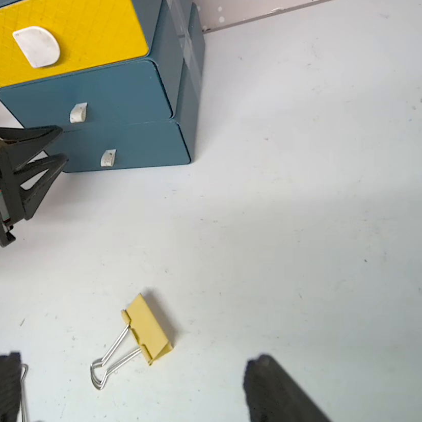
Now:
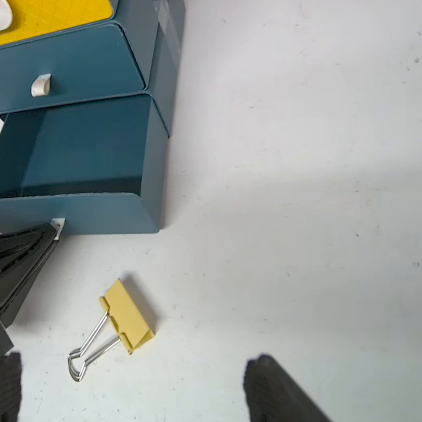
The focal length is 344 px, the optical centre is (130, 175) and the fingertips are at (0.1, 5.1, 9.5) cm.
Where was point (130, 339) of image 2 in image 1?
[150, 350]
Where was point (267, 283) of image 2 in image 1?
[280, 303]
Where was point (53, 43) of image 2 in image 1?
[92, 76]
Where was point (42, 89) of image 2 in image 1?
[80, 116]
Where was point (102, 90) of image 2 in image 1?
[132, 119]
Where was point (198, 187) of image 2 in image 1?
[215, 211]
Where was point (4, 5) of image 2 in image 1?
[54, 44]
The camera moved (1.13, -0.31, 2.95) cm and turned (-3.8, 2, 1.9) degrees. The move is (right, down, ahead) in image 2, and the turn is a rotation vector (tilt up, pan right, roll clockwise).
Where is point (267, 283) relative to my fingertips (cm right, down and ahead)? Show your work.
In image 1: (280, 303)
Lens distortion: small, but non-square pixels can throw off triangulation
Depth by eye: about 27.7 cm
Right of the camera: about 11.1 cm
Down from the camera: about 8.1 cm
From the fingertips = (right, down, depth) - fingertips = (11.1, 8.1, 27.7) - (0.1, 5.1, 9.5) = (11.0, 3.0, 18.2) cm
Is that point where the fingertips would close? no
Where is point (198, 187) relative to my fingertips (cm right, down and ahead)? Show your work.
In image 1: (215, 211)
Lens distortion: small
Without the rotation = (215, 211) rotated by (3.8, -2, -1.9) degrees = (203, 185)
Parallax in x = 203 - 198 = 5 px, too small to triangulate
Depth by eye: about 34.2 cm
Right of the camera = (x - centre x) * depth / focal length = (198 - 130) * 34.2 / 344 = 6.8 cm
Down from the camera = (y - centre y) * depth / focal length = (187 - 175) * 34.2 / 344 = 1.2 cm
From the fingertips = (right, down, depth) - fingertips = (6.8, 1.2, 34.2) - (0.1, 5.1, 9.5) = (6.7, -3.9, 24.7) cm
Is that point where the fingertips would close? no
